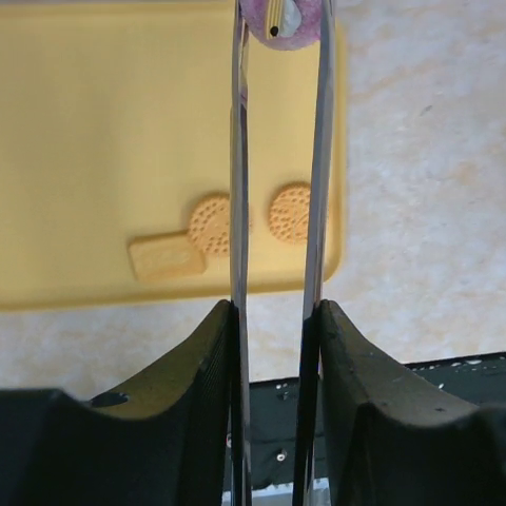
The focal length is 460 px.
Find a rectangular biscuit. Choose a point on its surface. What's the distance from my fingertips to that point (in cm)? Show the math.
Where the fingertips would meet: at (277, 312), depth ≈ 14.9 cm
Rectangular biscuit: at (166, 257), depth ≈ 36.4 cm
Ahead = object depth − fingertip depth = 36.4 − 14.9 = 21.5 cm
Right of the fingertips ≈ -8.9 cm
Down from the fingertips ≈ -1.6 cm
Distance = √(ahead² + right² + down²) = √(21.5² + (-8.9)² + (-1.6)²) = 23.3 cm
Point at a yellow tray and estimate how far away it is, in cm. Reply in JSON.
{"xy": [66, 97], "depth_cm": 32.6}
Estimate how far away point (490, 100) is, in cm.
36.0
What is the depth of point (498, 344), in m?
0.434
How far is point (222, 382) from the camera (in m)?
0.101
